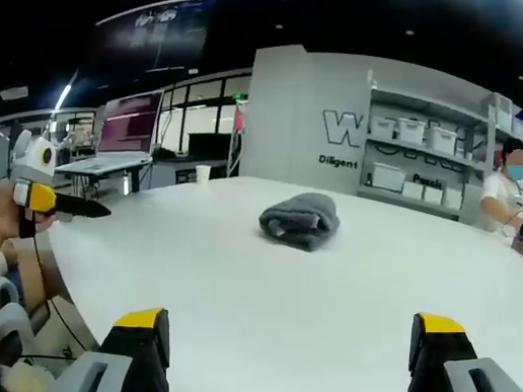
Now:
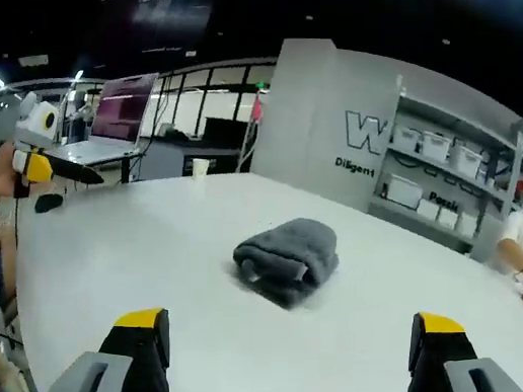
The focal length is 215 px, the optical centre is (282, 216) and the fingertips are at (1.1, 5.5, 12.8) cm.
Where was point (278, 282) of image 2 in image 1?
[298, 232]
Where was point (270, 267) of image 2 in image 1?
[291, 222]
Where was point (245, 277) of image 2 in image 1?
[272, 233]
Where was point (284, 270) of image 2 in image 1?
[302, 223]
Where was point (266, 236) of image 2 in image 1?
[283, 204]
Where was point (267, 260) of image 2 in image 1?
[288, 217]
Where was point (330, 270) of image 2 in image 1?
[336, 226]
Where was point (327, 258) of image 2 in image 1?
[332, 216]
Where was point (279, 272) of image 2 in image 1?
[298, 226]
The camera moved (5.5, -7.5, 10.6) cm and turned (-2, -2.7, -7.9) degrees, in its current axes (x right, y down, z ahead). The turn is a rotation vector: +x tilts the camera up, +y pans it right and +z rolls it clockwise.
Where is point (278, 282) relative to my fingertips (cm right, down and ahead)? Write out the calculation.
Same point in image 1: (298, 232)
Lens distortion: small
With the camera's turn undone = (298, 232) rotated by (2, 2.7, 7.9) degrees = (306, 227)
Disparity in y = 227 - 282 = -55 px
Pixels from centre = 227 - 216 = 11 px
Depth = (focal length * move down - pixels from centre * move ahead) / disparity = (215 * (-7.5) - 11 * 10.6) / (-55) = (-1612.5 - 116.6) / (-55) = -1729.1 / (-55) = 31.4 cm
Right of the camera ~ -0.6 cm
Down from the camera ~ 9.9 cm
Offset = (right, down, depth) - fingertips = (-0.6, 9.9, 31.4) - (1.1, 5.5, 12.8) = (-1.7, 4.4, 18.6) cm
Between the fingers? no
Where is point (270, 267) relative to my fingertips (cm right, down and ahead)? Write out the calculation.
Same point in image 1: (291, 222)
Lens distortion: small
With the camera's turn undone = (291, 222) rotated by (2, 2.7, 7.9) degrees = (301, 216)
Disparity in y = 216 - 267 = -51 px
Pixels from centre = 216 - 216 = 0 px
Depth = (focal length * move down - pixels from centre * move ahead) / disparity = (215 * (-7.5) - 0 * 10.6) / (-51) = (-1612.5 - 0) / (-51) = -1612.5 / (-51) = 31.6 cm
Right of the camera = (x - centre x) * depth / focal length = (270 - 282) * 31.6 / 215 = -1.8 cm
Down from the camera = (y - centre y) * depth / focal length = (267 - 216) * 31.6 / 215 = 7.5 cm
Offset = (right, down, depth) - fingertips = (-1.8, 7.5, 31.6) - (1.1, 5.5, 12.8) = (-2.9, 2.0, 18.8) cm
Between the fingers? no
